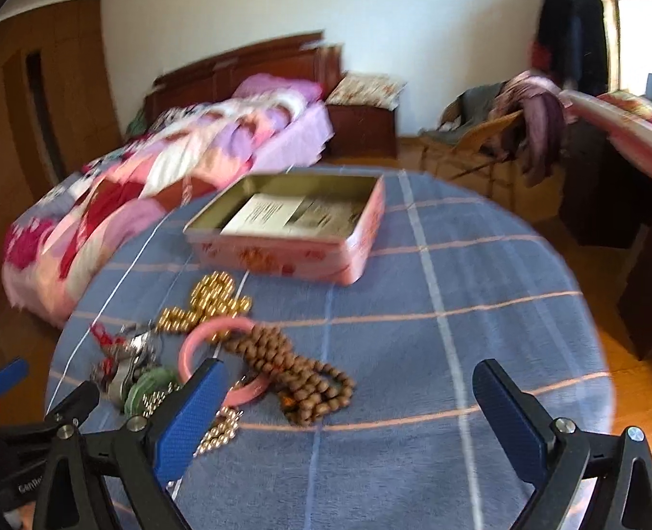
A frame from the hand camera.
pixel (508, 403) vs pixel (349, 446) closest:
pixel (508, 403)
pixel (412, 424) depth (from camera):
15.4 centimeters
pixel (195, 48) vs pixel (272, 486) closest:
pixel (272, 486)
pixel (157, 104) distance to camera:
224.7 centimeters
